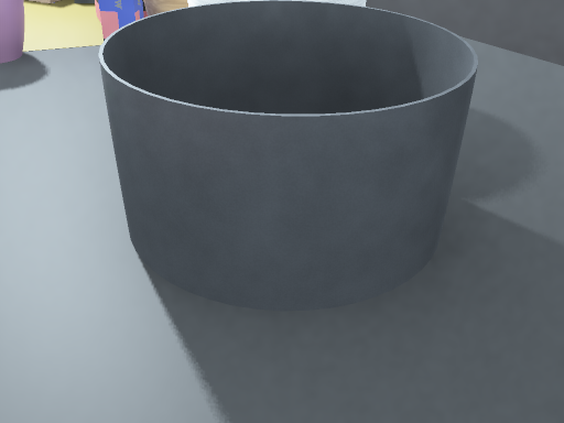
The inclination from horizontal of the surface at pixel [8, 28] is 80°.
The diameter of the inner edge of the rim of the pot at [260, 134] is 16.9 centimeters.
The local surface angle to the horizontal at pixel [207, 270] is 87°.
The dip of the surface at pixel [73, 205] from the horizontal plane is 0°.
